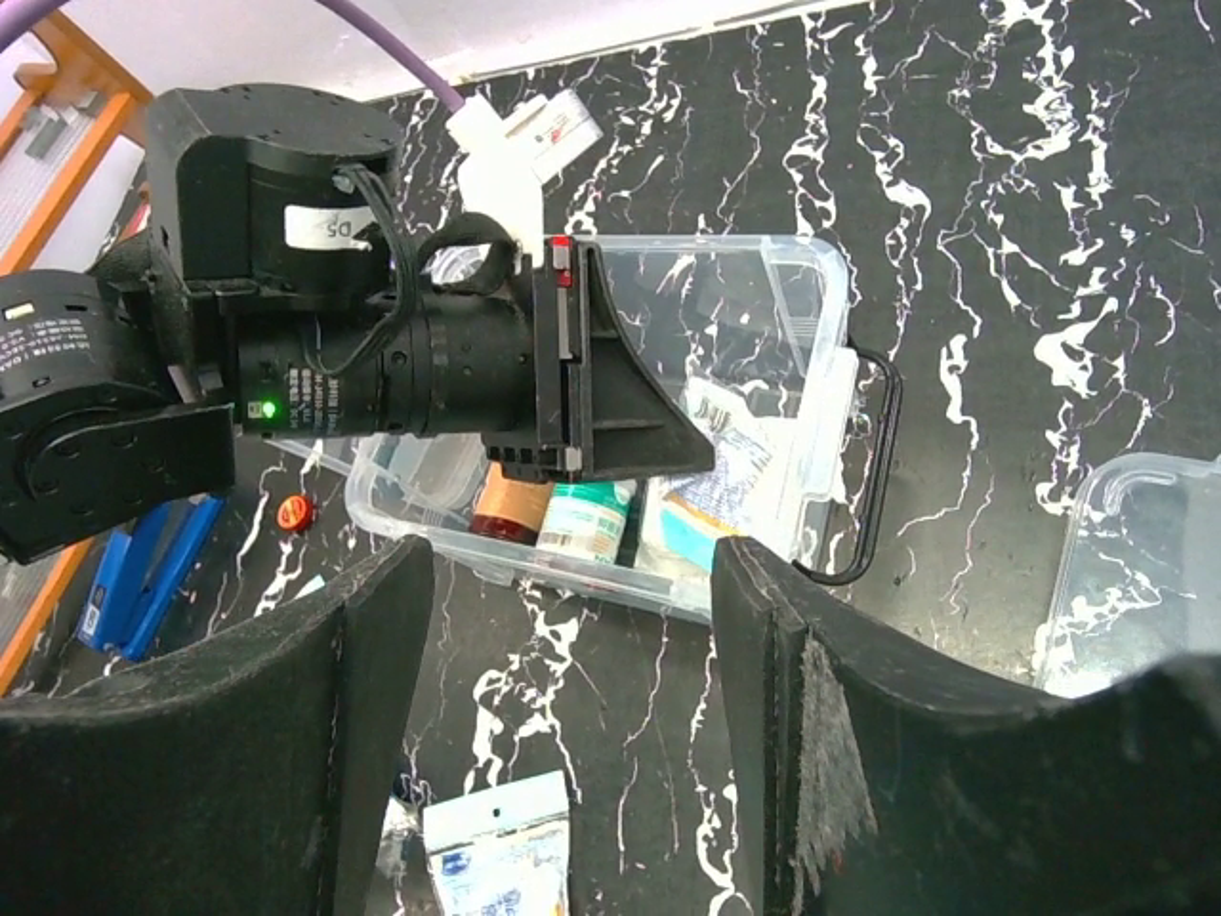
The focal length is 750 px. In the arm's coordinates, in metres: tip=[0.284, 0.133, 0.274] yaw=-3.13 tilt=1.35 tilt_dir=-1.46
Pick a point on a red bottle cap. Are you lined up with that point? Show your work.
Red bottle cap: pixel (294, 516)
Going straight down, the gripper lands at: (793, 709)
Error right in the picture ≈ -0.324 m
Error up in the picture ≈ 0.148 m
Picture right, in the arm's axes = (cos(yaw), sin(yaw)) = (cos(-3.13), sin(-3.13)) = (-1.000, -0.012)
Picture up, in the arm's axes = (-sin(yaw), cos(yaw)) = (0.012, -1.000)
Move = error right × picture right + error up × picture up = -0.324 × (-1.000, -0.012) + 0.148 × (0.012, -1.000) = (0.326, -0.144) m
Goal = tip + move = (0.284, 0.133) + (0.326, -0.144) = (0.610, -0.011) m
Distance to move = √(0.326² + (-0.144)²) = 0.356 m
Lined up (within 0.02 m)? 0.356 ≥ 0.02, so no
